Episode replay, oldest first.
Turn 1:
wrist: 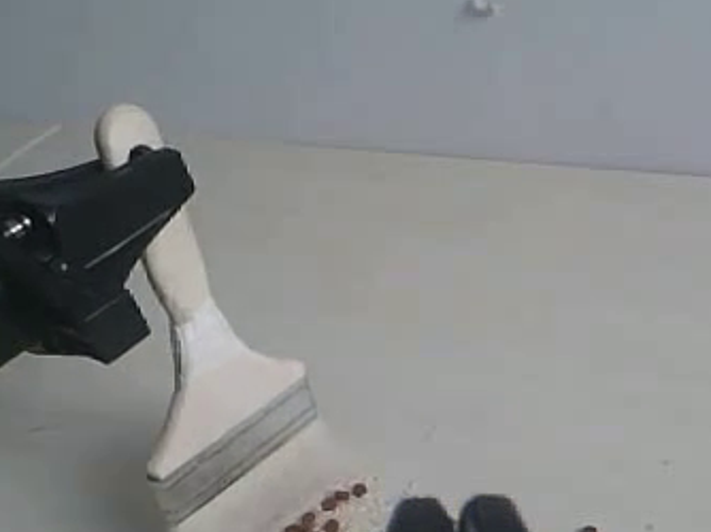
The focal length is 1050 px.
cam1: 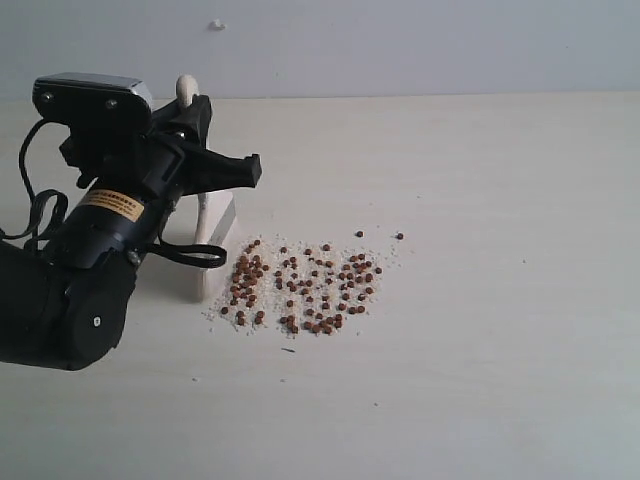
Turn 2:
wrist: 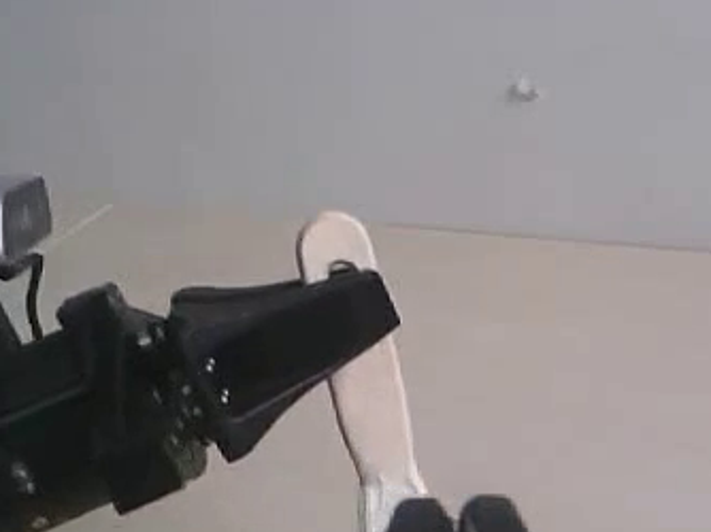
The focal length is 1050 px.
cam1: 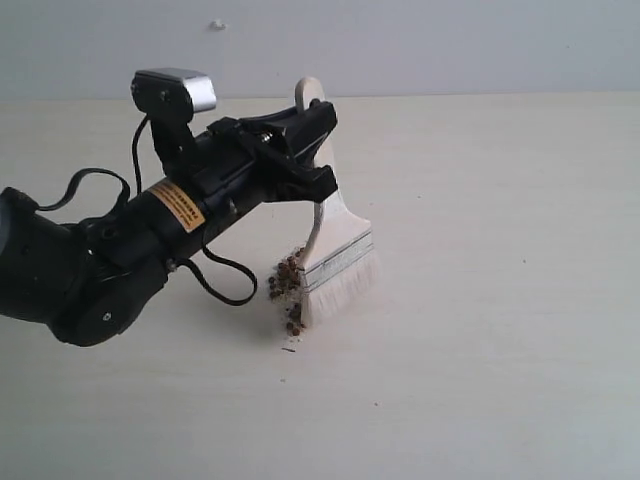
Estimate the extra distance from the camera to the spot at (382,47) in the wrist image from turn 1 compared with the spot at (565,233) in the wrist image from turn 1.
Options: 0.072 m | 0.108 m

0.108 m

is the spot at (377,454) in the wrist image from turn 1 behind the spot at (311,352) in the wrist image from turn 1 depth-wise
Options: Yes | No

No

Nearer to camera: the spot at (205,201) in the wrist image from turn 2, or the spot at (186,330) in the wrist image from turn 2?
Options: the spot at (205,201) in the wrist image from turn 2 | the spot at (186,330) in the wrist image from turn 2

the spot at (186,330) in the wrist image from turn 2

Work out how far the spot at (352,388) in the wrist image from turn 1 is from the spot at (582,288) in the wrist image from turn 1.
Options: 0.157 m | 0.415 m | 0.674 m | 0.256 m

0.157 m

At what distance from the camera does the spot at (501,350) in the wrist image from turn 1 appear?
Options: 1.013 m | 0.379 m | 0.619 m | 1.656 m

0.619 m

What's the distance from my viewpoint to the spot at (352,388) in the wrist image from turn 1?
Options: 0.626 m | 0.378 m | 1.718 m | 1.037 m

0.626 m

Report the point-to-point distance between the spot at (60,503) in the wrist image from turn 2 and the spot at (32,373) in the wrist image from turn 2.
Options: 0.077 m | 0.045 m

0.045 m

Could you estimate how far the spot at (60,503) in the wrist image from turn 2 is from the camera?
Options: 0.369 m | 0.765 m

0.369 m

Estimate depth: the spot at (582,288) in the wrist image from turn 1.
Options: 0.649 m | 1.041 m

0.649 m

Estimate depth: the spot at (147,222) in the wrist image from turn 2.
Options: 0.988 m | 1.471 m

0.988 m

